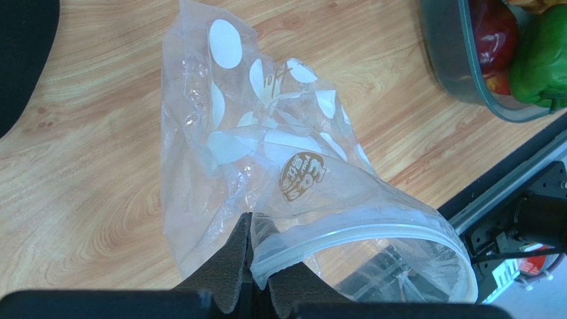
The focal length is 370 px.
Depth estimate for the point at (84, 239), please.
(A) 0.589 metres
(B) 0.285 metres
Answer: (B) 0.285 metres
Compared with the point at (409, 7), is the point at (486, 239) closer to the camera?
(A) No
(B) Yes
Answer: (A) No
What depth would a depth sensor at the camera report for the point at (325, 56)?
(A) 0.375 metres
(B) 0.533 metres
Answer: (A) 0.375 metres
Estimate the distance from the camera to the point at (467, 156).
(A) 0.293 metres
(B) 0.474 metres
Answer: (B) 0.474 metres
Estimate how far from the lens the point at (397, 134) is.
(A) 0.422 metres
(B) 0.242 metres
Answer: (A) 0.422 metres
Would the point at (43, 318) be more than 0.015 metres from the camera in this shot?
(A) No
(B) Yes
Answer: (B) Yes
